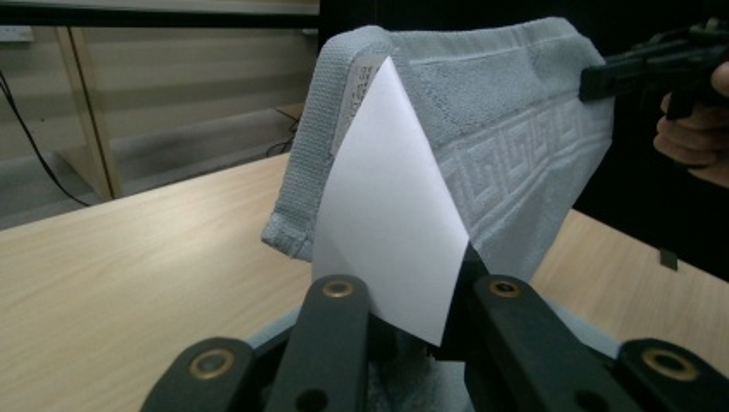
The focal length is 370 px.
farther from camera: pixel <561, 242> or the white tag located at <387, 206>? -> pixel <561, 242>
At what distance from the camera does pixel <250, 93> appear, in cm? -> 173.4 centimeters
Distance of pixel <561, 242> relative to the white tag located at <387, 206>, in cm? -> 49.5 centimeters
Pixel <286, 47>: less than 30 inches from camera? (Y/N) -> N
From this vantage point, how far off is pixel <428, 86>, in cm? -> 16.0 centimeters
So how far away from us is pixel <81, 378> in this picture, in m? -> 0.268 meters
